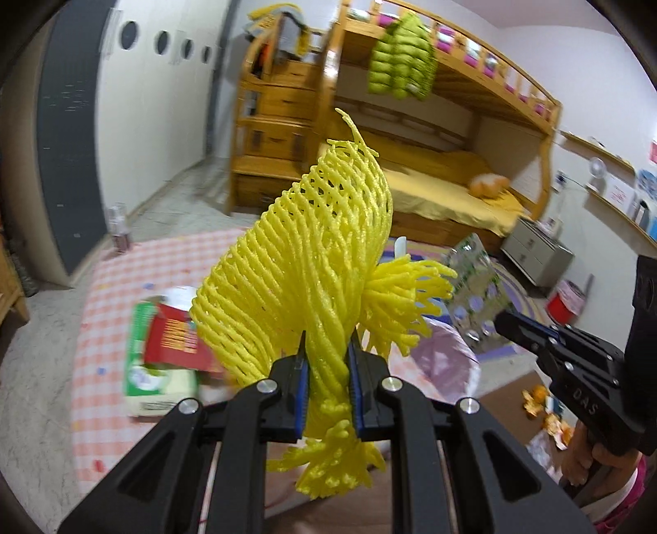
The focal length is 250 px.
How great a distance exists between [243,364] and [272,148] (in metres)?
1.654

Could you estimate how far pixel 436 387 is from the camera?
2.015 ft

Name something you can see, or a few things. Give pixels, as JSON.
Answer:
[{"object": "yellow foam fruit net", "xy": [312, 263]}]

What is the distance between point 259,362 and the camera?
12.4 centimetres

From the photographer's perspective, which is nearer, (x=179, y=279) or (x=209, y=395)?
(x=209, y=395)

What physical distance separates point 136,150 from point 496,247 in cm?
256.6

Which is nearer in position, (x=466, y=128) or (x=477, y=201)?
(x=477, y=201)

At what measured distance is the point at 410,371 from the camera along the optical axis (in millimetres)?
311

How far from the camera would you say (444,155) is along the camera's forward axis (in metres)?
2.356

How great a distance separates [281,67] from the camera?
1.603m

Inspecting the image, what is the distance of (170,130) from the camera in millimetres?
1309

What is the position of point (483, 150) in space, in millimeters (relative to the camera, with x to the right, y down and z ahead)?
(1805, -1479, 2254)

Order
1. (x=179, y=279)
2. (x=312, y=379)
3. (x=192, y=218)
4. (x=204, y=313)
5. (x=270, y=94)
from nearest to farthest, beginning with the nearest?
1. (x=312, y=379)
2. (x=204, y=313)
3. (x=179, y=279)
4. (x=192, y=218)
5. (x=270, y=94)

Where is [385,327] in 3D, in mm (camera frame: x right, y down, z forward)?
(25, 21, 105)

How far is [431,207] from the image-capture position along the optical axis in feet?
4.663

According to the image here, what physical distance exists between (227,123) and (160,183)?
1237 millimetres

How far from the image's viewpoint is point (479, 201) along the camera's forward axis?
1774 mm

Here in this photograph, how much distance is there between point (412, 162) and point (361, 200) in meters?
2.380
